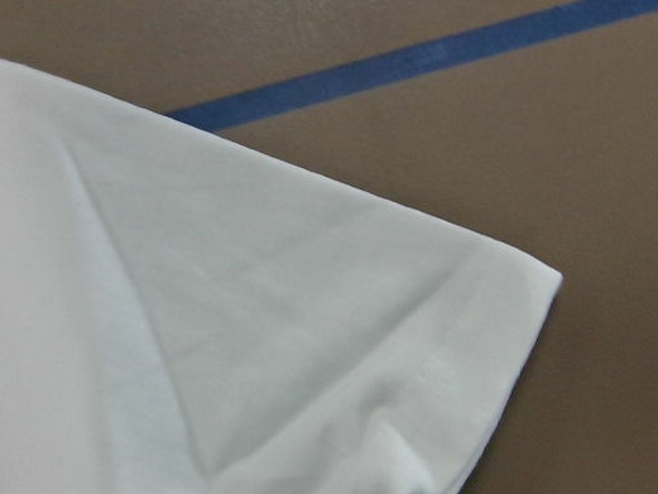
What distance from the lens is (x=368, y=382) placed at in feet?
0.555

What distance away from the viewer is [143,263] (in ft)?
0.597

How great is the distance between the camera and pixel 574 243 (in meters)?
0.177

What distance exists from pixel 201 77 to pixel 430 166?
3.11 inches

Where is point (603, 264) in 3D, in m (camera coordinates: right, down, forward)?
(0.084, 0.005, 0.176)

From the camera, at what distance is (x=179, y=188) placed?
0.601 ft

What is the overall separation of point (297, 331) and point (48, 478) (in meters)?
0.085

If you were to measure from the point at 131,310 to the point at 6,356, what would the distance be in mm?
41

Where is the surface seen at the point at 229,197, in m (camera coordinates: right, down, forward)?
(-0.031, -0.015, 0.182)

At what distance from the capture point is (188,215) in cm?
18.2

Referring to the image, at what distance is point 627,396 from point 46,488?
0.572ft

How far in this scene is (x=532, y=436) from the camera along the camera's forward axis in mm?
172

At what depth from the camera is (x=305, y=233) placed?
18.0 cm

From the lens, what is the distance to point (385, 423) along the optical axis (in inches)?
6.52

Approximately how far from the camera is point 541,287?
6.80 inches

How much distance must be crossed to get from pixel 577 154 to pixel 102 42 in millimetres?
157

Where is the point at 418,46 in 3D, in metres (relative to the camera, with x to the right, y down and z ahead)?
(0.029, -0.065, 0.186)

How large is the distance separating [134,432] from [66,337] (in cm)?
3.6
